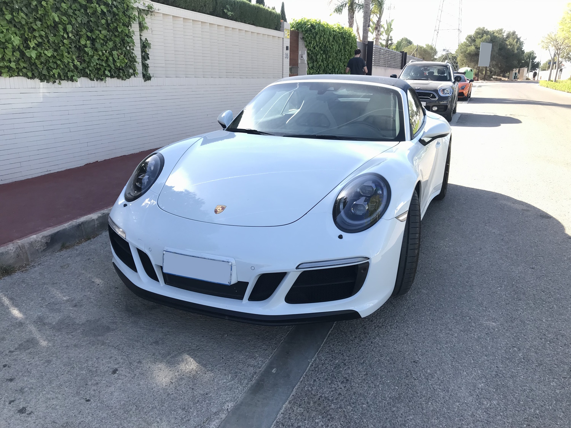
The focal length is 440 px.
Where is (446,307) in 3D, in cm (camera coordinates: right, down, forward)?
(99, 58, 272)

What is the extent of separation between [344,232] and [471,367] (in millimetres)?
909

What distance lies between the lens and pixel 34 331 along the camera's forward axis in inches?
95.3

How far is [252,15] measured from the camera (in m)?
9.80

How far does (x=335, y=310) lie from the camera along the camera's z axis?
7.08 ft

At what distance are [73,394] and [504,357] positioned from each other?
6.78 ft

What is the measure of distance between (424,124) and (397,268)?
190 cm

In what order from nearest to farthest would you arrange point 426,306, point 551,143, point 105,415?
point 105,415 → point 426,306 → point 551,143

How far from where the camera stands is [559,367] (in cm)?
217

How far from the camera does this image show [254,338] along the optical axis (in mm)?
2408

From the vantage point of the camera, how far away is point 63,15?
527 cm

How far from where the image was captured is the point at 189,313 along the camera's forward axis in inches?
102

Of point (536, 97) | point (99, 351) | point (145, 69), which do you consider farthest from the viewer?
point (536, 97)

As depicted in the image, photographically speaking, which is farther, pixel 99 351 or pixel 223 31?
pixel 223 31

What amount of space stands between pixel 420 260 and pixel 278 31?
9306mm

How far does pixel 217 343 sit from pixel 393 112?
2.13m

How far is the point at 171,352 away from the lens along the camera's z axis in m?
2.26

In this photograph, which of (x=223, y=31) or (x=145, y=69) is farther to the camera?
(x=223, y=31)

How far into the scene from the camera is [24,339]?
7.67 feet

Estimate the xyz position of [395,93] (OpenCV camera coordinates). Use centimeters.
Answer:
(88, -96, 353)

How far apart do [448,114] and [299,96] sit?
8904 millimetres

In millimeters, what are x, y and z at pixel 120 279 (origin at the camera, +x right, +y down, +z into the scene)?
(-971, 384, 2604)

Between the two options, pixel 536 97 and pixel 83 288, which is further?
pixel 536 97
